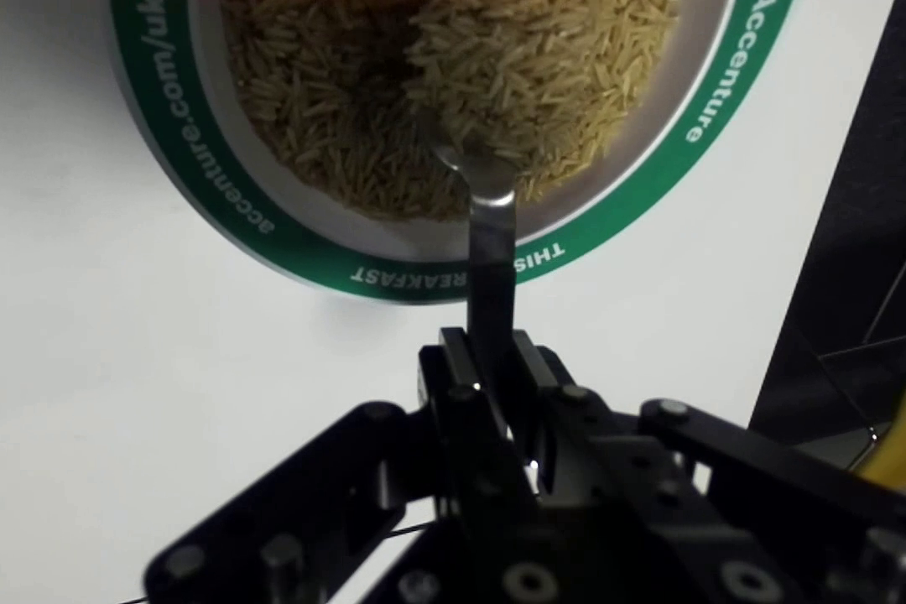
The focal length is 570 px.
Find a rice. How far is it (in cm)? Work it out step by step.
Pixel: (529, 70)
Opposite edges: (244, 110), (631, 110)
Apparent size = 631 - 244 = 387 px
Actual size ≈ 11.0 cm
Distance = focal length · actual size / apparent size = 570 · 11.0 / 387 = 16.2 cm
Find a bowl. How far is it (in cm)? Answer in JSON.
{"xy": [372, 258], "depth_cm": 17.3}
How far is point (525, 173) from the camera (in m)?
0.17
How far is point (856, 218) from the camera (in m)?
1.26
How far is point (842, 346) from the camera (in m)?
1.57
